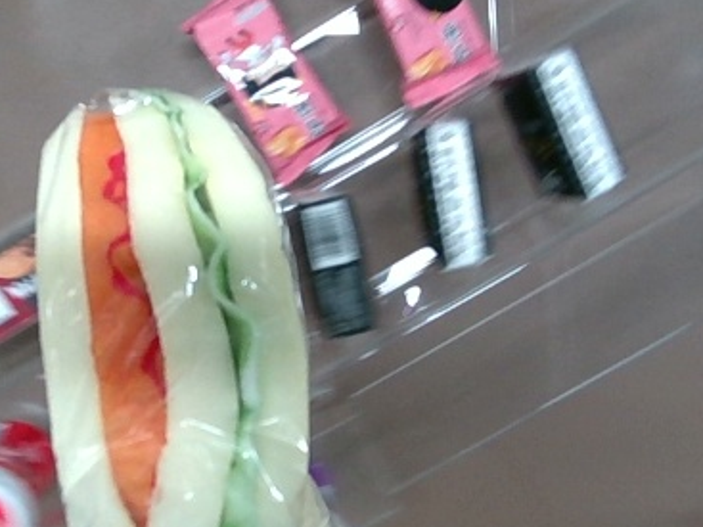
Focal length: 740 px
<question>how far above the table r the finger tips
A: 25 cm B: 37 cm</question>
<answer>B</answer>
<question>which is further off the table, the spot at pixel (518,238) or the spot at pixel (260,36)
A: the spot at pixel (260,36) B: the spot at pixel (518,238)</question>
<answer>A</answer>
